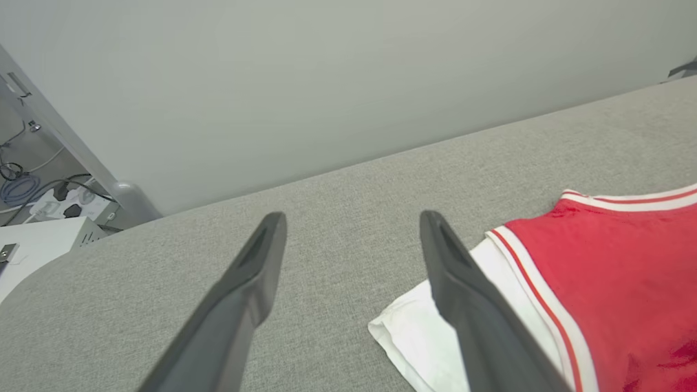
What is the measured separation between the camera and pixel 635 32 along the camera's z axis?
605 mm

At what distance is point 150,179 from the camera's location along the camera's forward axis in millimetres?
564

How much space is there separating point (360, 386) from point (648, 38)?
2.658ft

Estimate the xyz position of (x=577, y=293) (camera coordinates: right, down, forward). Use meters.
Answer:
(0.157, 0.067, 0.229)

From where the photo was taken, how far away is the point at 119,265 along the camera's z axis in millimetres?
306

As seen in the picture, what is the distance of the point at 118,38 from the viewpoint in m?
0.397

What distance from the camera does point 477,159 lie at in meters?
0.355

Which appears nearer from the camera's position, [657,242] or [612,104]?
[657,242]

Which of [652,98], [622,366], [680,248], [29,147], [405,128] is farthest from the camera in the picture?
[29,147]

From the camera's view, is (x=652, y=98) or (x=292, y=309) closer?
(x=292, y=309)

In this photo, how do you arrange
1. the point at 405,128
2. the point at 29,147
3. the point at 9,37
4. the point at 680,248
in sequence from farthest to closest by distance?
the point at 29,147 → the point at 405,128 → the point at 9,37 → the point at 680,248

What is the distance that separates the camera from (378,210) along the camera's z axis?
31.2 cm

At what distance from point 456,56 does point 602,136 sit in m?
0.264

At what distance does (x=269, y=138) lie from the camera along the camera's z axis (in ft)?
1.849

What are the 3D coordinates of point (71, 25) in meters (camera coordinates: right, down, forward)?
(-0.325, -0.201, 0.373)

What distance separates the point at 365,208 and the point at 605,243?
0.190 m

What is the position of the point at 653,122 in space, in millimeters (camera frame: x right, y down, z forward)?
(340, -83, 372)

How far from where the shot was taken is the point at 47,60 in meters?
0.392

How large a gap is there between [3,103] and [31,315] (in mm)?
1707

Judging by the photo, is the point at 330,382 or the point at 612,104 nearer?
the point at 330,382

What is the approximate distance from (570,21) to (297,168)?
521 mm

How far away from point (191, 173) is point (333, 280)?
1.385 feet

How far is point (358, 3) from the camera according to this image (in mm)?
445
